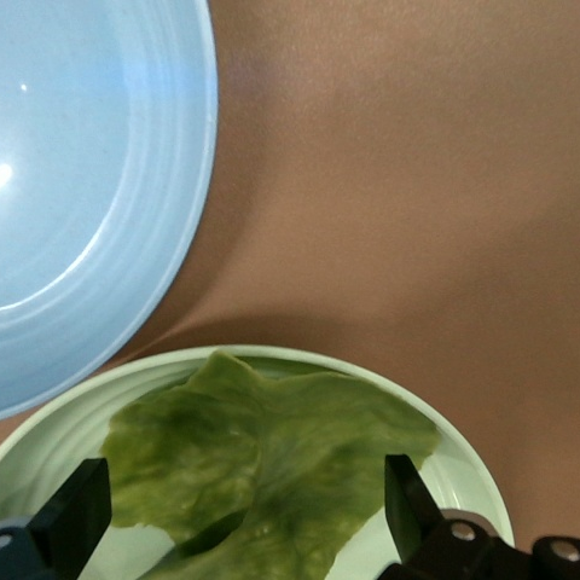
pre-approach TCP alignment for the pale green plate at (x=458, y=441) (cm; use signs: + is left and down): -6.9, -1.2
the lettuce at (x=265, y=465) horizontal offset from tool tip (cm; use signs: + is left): -0.6
